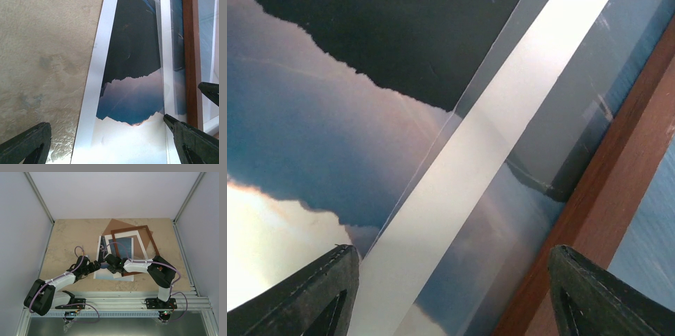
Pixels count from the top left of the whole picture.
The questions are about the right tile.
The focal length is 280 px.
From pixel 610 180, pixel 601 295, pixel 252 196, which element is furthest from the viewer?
pixel 610 180

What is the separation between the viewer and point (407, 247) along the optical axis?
104 mm

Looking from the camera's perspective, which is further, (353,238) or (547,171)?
(547,171)

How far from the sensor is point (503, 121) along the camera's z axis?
0.118 m

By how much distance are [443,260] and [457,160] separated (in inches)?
1.57

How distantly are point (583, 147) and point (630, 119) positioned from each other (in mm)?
24

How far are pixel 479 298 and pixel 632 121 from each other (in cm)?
10.3

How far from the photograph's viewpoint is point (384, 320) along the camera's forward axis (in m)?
0.100

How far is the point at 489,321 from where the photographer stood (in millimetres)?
113

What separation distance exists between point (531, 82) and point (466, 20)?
39mm

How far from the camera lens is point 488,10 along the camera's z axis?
0.118 m

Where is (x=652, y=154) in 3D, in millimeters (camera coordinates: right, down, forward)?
(91, -5, 122)

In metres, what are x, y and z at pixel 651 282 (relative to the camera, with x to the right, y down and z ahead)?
(0.104, 0.060, 0.141)

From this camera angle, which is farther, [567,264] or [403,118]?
[403,118]

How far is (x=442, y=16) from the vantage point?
0.365ft

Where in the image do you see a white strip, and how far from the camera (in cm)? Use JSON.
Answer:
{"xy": [493, 140], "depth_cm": 11.6}

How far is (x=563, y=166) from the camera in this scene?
12.7 cm

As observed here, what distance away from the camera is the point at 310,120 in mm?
95
